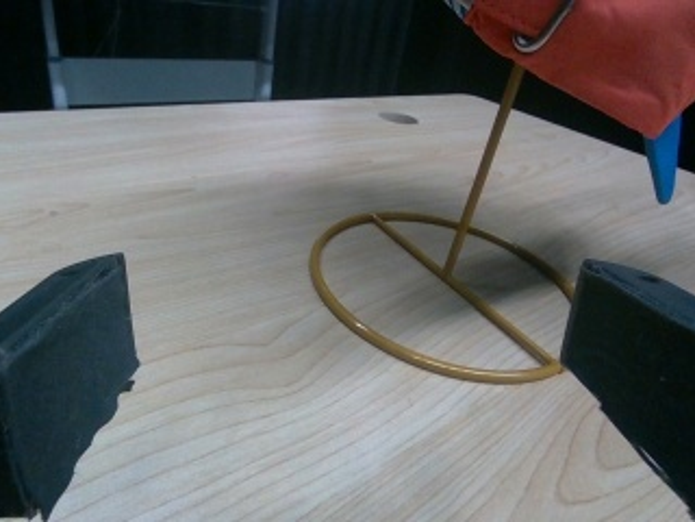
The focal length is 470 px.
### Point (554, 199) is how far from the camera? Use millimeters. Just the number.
440

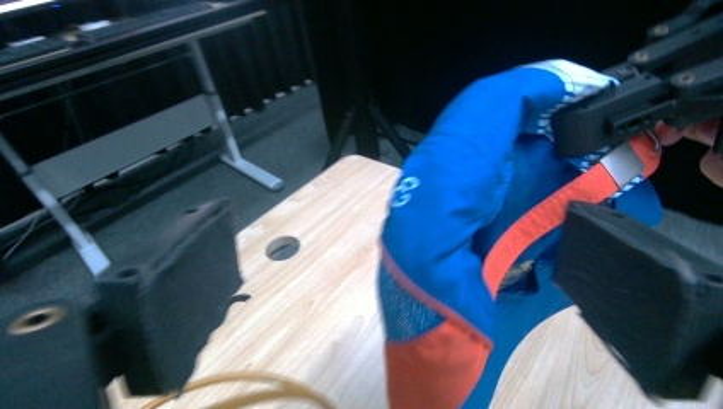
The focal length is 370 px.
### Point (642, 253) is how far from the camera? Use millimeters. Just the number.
68

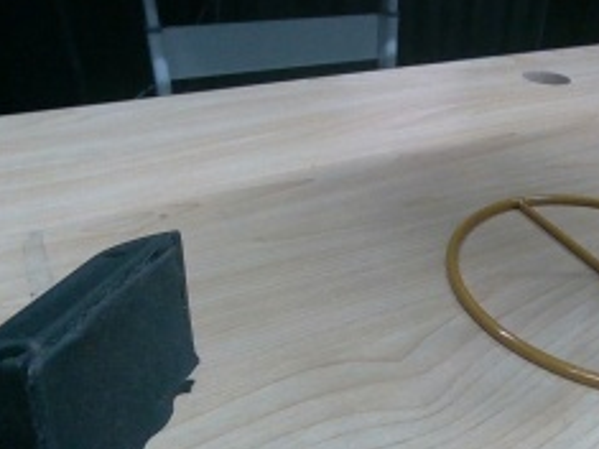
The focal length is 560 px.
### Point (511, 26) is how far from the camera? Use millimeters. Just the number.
2548

